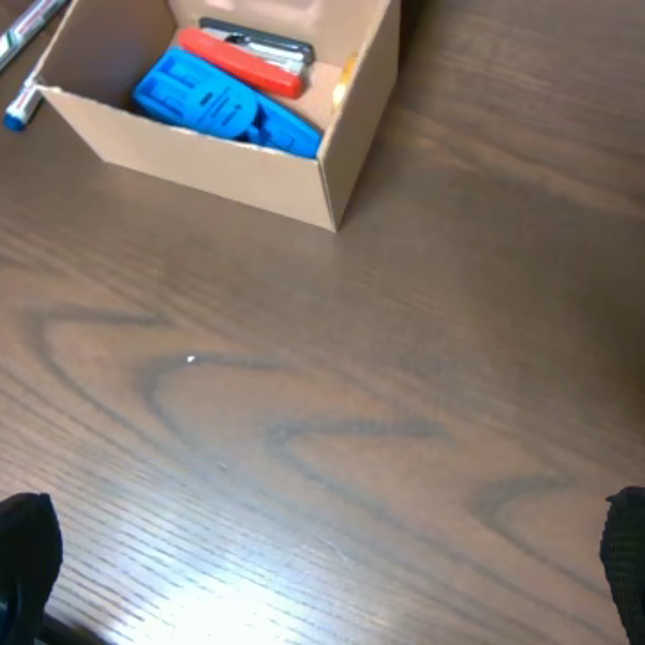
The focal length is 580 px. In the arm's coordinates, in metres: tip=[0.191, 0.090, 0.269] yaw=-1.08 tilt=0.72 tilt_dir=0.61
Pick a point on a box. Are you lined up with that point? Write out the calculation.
Box: pixel (117, 33)
Going straight down, the gripper lands at: (371, 500)
Gap right in the picture ≈ -0.170 m
Gap up in the picture ≈ 0.313 m
Picture right, in the arm's axes = (cos(yaw), sin(yaw)) = (cos(-1.08), sin(-1.08)) = (0.471, -0.882)
Picture up, in the arm's axes = (-sin(yaw), cos(yaw)) = (0.882, 0.471)
Move = gap right * picture right + gap up * picture up = -0.170 * (0.471, -0.882) + 0.313 * (0.882, 0.471) = (0.196, 0.297) m
New position = tip + move = (0.191, 0.090) + (0.196, 0.297) = (0.387, 0.387) m
Distance to move = sqrt(0.196^2 + 0.297^2) = 0.356 m
Lined up (within 0.02 m)? 0.356 >= 0.02, so no
